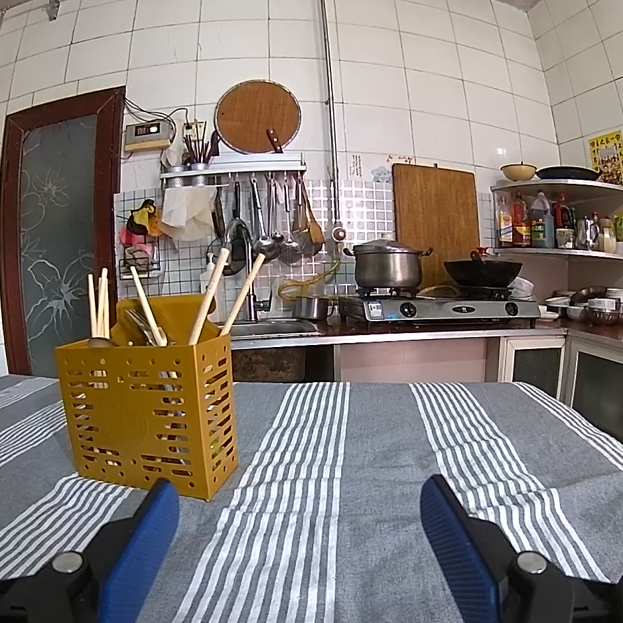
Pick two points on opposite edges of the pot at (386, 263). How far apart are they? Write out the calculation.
Actual span ≈ 16.8 cm
Edge pixels: (386, 288), (388, 239)
Span in the image = √((388 − 386)² + (288 − 239)²) = 49 px
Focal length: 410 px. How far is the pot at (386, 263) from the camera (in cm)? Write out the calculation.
Distance = focal length × actual span ÷ span in the image = 410 × 16.8 ÷ 49 = 140.6 cm
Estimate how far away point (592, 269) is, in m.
1.630
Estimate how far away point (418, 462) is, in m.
0.366
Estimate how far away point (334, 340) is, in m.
1.156
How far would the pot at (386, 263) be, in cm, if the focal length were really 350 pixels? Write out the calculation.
Distance = focal length × actual span ÷ span in the image = 350 × 16.8 ÷ 49 = 120.0 cm
